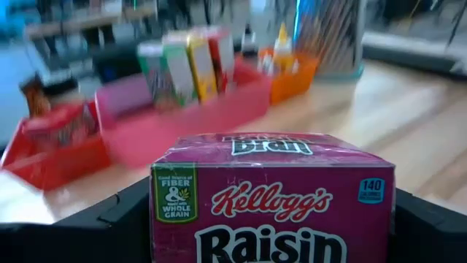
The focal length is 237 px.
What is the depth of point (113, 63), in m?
2.713
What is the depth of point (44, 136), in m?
0.284
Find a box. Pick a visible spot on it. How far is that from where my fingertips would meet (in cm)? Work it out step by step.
Where the fingertips would meet: pixel (257, 175), depth ~ 11.0 cm
Box: pixel (271, 201), depth ~ 6.2 cm
Forward = object depth - fingertip depth = 6.2 - 11.0 = -4.8 cm
Right of the fingertips ~ -0.1 cm
Down from the fingertips ~ -0.1 cm
Total distance = sqrt(forward**2 + right**2 + down**2) = sqrt((-4.8)**2 + (-0.1)**2 + (-0.1)**2) = 4.8 cm
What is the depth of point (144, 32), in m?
3.333
